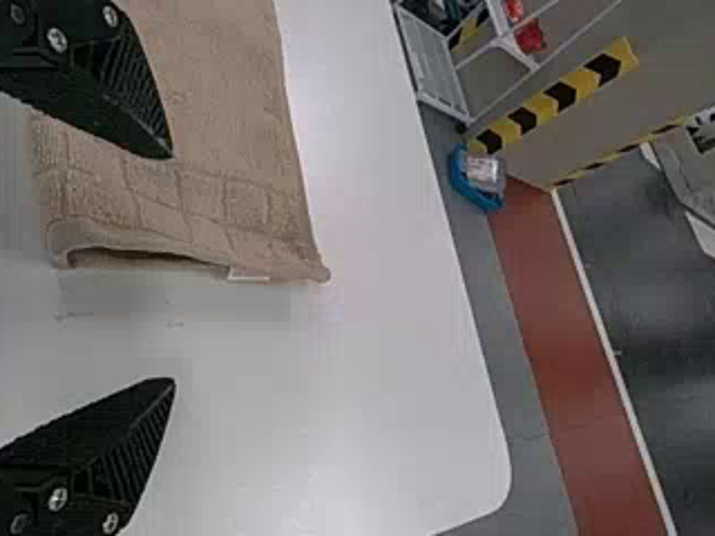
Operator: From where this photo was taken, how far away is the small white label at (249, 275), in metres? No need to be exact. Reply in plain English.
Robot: The range from the camera to the small white label at (249, 275) is 0.3 m.
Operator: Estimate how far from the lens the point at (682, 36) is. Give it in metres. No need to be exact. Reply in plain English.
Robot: Seen from the camera, the point at (682, 36) lies at a depth of 1.8 m.
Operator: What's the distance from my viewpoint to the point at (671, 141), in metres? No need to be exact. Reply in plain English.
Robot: Measured from the camera, the point at (671, 141) is 5.9 m away.
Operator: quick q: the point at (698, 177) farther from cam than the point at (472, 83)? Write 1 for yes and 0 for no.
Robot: 1
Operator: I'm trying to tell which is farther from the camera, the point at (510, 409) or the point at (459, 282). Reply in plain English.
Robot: Measured from the camera, the farther of the point at (510, 409) and the point at (459, 282) is the point at (510, 409).
